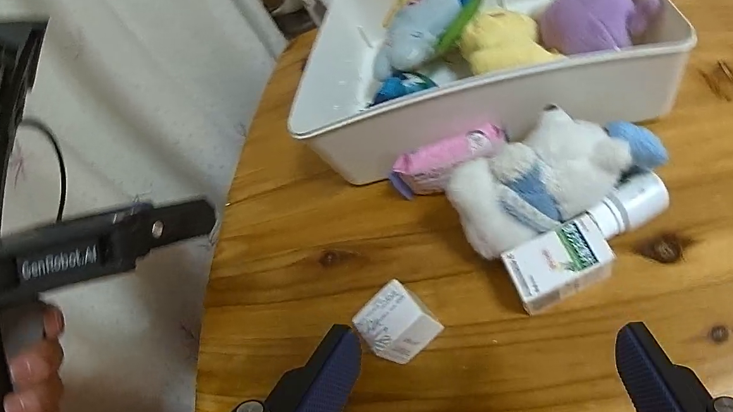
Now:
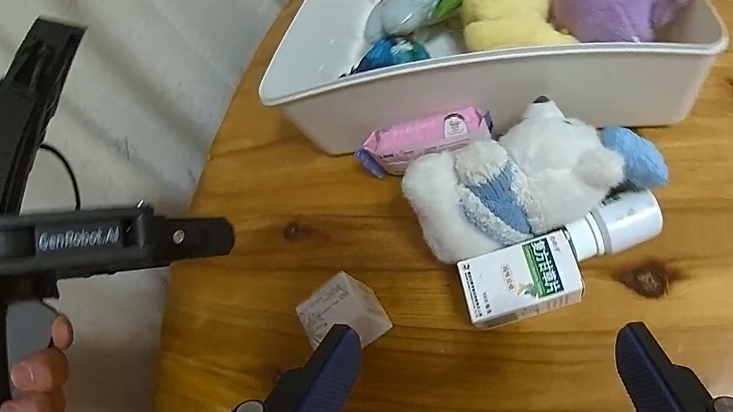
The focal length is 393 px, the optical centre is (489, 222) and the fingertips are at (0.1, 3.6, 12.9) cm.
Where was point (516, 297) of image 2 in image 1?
[558, 274]
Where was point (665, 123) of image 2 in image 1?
[653, 117]
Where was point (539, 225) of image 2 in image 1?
[567, 211]
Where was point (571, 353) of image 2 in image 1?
[610, 322]
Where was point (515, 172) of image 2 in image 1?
[542, 167]
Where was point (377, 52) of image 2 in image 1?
[390, 87]
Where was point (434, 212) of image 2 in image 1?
[477, 211]
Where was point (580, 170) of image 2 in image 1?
[596, 158]
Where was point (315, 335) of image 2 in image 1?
[376, 340]
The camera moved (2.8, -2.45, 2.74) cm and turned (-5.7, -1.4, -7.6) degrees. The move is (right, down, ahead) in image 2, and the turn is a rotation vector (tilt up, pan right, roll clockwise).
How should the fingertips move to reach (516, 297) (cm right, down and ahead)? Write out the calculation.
Same point in image 1: (558, 274)
Lens distortion: small
Corrected for the turn = (558, 274) rotated by (5.7, 1.4, 7.6) degrees = (562, 244)
Parallax in y = 244 - 297 = -53 px
Pixels from centre = 244 - 222 = 22 px
Depth = (focal length * move down - pixels from centre * move ahead) / parallax = (393 * (-2.45) - 22 * 2.74) / (-53) = (-962.85 - 60.28) / (-53) = -1023.13 / (-53) = 19.3 cm
Right of the camera = (x - centre x) * depth / focal length = (516 - 489) * 19.3 / 393 = 1.3 cm
Down from the camera = (y - centre y) * depth / focal length = (297 - 222) * 19.3 / 393 = 3.7 cm
Offset = (right, down, depth) - fingertips = (1.3, 3.7, 19.3) - (0.1, 3.6, 12.9) = (1.2, 0.1, 6.4) cm
If I closed now, would that point be between the fingertips? no
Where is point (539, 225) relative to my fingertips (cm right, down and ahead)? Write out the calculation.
Same point in image 1: (567, 211)
Lens distortion: small
Corrected for the turn = (567, 211) rotated by (5.7, 1.4, 7.6) degrees = (581, 183)
Parallax in x = 581 - 539 = 42 px
Pixels from centre = 581 - 489 = 92 px
Depth = (focal length * move right - pixels from centre * move ahead) / parallax = (393 * 2.8 - 92 * 2.74) / 42 = (1100.4 - 252.08) / 42 = 848.32 / 42 = 20.2 cm
Right of the camera = (x - centre x) * depth / focal length = (539 - 489) * 20.2 / 393 = 2.6 cm
Down from the camera = (y - centre y) * depth / focal length = (225 - 222) * 20.2 / 393 = 0.2 cm
Offset = (right, down, depth) - fingertips = (2.6, 0.2, 20.2) - (0.1, 3.6, 12.9) = (2.5, -3.4, 7.3) cm
If I closed now, would that point be between the fingertips? no
